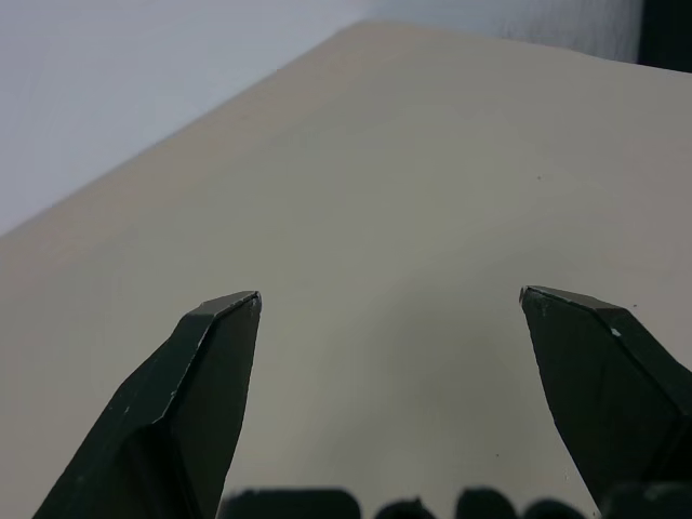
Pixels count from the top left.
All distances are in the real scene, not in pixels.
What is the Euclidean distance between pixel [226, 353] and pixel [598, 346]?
~6.6 cm
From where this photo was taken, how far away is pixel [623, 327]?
Maybe 7.2 cm.
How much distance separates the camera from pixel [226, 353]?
Looks like 7.7 cm.
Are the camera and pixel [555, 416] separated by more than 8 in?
No.
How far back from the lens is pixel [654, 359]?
6.6 cm.
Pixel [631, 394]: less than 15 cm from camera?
Yes.
